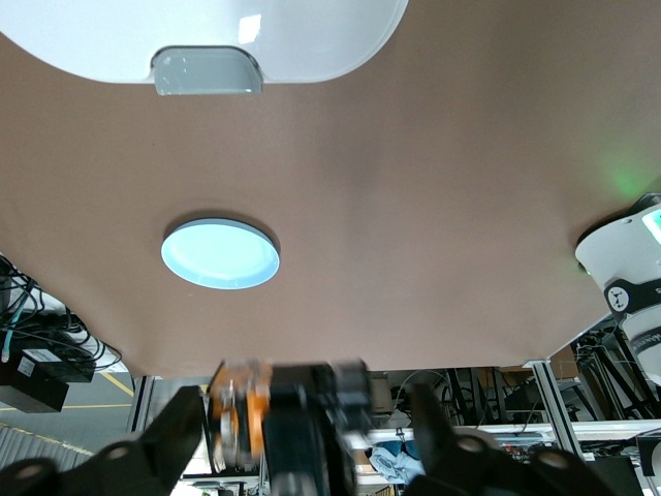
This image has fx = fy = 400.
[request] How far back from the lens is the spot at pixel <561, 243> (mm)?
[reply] Around 677 millimetres.
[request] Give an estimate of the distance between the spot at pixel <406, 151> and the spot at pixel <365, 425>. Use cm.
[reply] Around 37.4 centimetres, point to point.
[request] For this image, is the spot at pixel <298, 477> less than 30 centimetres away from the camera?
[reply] yep
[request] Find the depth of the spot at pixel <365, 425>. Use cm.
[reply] Its depth is about 20.1 centimetres.
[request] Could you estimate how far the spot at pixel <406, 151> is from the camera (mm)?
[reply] Maybe 500 millimetres.
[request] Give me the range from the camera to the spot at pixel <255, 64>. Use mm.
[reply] 240 millimetres.
